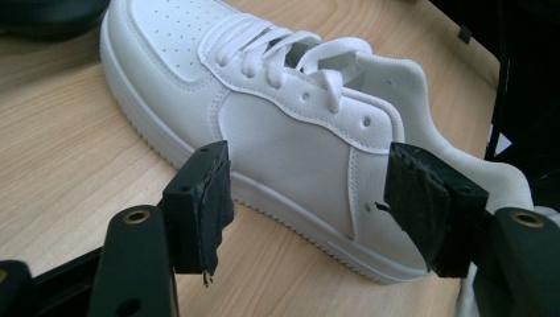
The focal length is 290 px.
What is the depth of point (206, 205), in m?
0.076
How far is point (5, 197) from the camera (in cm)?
14.6
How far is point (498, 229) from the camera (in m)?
0.063
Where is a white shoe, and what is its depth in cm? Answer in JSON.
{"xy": [309, 102], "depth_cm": 14.0}
